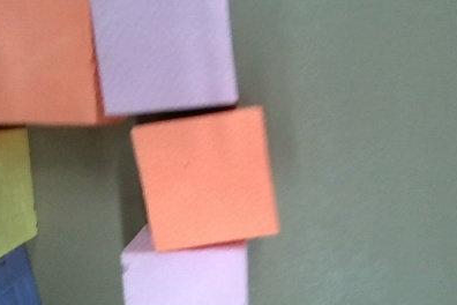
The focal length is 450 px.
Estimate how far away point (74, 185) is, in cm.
26.0
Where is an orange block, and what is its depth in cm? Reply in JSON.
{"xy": [204, 165], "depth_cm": 20.1}
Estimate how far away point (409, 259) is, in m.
0.28
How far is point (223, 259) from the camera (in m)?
0.20
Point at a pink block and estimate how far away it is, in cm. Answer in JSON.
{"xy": [184, 296], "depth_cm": 20.5}
